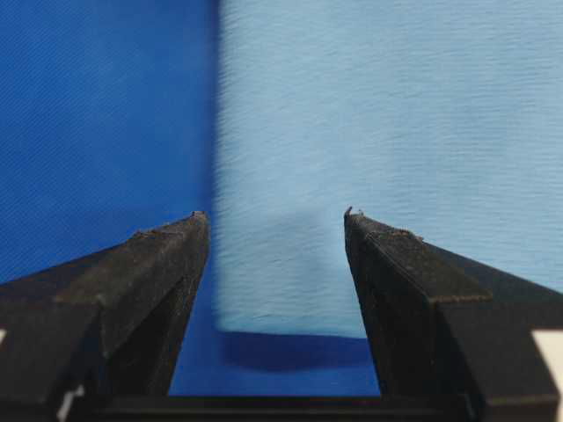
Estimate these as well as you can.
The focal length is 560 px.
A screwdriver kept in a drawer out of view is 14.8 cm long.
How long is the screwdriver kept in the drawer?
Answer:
The screwdriver is 14.8 cm long.
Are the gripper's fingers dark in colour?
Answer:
Yes, they are.
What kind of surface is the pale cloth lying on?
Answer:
It is lying on a plain, deep blue surface.
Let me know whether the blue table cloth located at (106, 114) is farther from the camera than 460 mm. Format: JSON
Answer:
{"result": false}
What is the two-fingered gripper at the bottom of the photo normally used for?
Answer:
Grasping and picking up objects.
